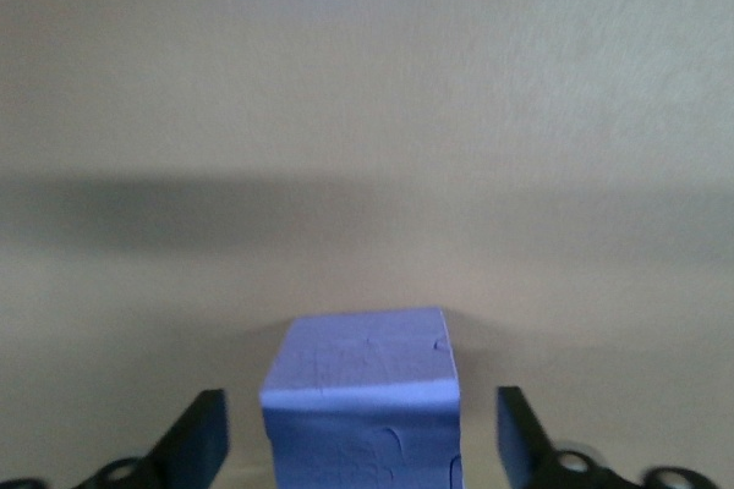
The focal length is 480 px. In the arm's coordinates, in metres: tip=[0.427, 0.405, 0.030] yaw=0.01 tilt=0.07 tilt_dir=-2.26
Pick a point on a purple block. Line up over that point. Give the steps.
Purple block: pixel (360, 393)
Where the gripper would land: (363, 395)
Offset right in the image: about 0.003 m
Offset up in the image: about 0.021 m
Image right, in the arm's axes = (cos(yaw), sin(yaw)) = (cos(0.01), sin(0.01)) = (1.000, 0.010)
Image up, in the arm's axes = (-sin(yaw), cos(yaw)) = (-0.010, 1.000)
Move = offset right * image right + offset up * image up = 0.003 * (1.000, 0.010) + 0.021 * (-0.010, 1.000) = (0.003, 0.021) m
Target = tip + move = (0.427, 0.405) + (0.003, 0.021) = (0.430, 0.426) m
Length of the move = sqrt(0.003^2 + 0.021^2) = 0.021 m
Lined up to begin with (within 0.02 m)? 0.021 >= 0.02, so no
